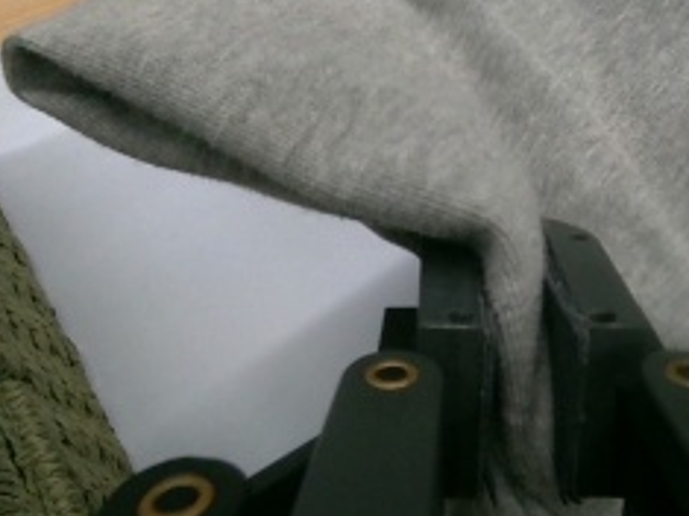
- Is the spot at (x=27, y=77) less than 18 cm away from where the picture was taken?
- Yes.
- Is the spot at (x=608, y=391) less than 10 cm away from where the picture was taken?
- Yes.
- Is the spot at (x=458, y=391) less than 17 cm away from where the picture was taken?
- Yes.
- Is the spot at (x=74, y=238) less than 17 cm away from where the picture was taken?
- No.
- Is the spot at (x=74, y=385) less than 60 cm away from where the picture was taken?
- Yes.
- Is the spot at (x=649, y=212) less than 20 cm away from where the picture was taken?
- Yes.
